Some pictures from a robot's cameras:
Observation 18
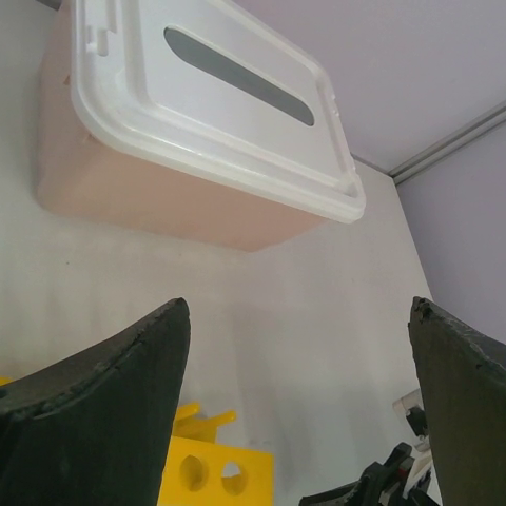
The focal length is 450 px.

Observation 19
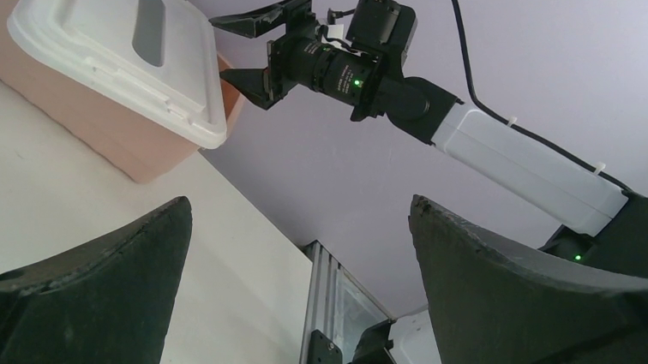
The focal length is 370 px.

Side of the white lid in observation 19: left.
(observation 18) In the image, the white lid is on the left.
